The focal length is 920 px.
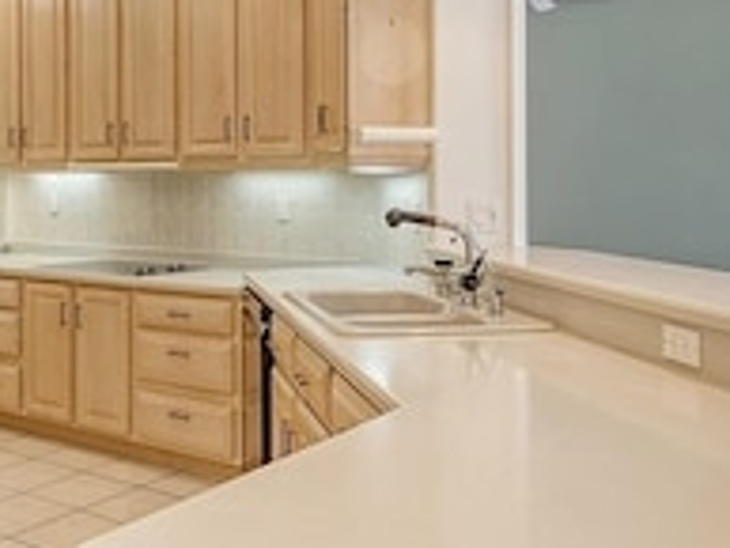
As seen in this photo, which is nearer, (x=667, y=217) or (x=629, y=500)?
(x=629, y=500)

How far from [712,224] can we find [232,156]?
3.32 meters

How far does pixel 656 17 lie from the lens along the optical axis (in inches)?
229

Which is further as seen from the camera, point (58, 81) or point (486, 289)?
point (58, 81)

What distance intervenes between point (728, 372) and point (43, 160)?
372 centimetres

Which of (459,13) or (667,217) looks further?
(667,217)

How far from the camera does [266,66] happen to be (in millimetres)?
3873

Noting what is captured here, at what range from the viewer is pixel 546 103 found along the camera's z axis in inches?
231

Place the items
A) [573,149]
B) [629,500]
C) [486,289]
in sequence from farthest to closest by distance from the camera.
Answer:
[573,149], [486,289], [629,500]

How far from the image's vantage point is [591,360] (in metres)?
2.19

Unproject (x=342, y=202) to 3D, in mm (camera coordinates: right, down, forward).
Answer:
(-129, -360, 4313)

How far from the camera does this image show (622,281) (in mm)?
2359

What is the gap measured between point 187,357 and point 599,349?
2125 mm

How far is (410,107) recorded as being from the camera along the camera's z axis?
374 cm

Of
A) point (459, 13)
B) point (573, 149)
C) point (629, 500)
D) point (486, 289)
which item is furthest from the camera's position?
point (573, 149)

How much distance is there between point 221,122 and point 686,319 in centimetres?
253

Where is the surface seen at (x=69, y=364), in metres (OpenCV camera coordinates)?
(-1.41, 0.41, 4.29)

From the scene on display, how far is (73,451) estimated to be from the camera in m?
4.38

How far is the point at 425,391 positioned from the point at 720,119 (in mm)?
4667

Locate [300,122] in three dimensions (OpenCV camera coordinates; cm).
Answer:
(-29, -65, 379)

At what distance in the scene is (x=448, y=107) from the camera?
377 centimetres

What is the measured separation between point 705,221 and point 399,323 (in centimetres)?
385

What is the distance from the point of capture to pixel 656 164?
592 cm
